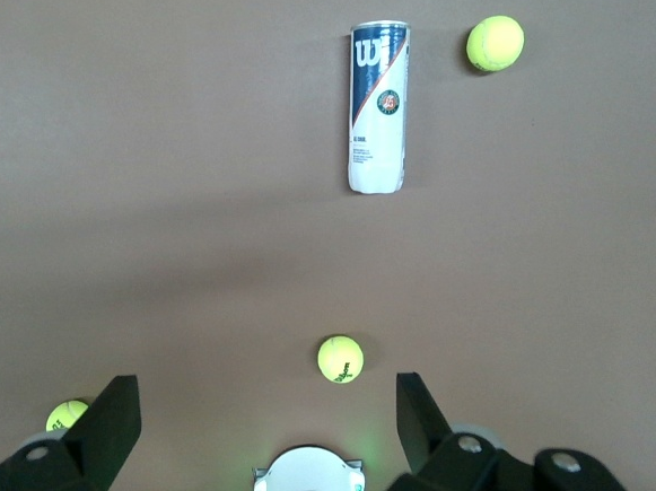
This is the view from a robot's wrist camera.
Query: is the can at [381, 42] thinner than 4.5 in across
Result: Yes.
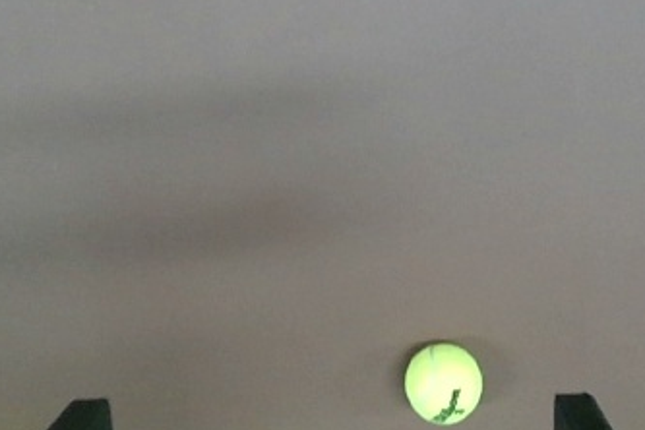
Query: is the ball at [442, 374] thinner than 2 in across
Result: No.
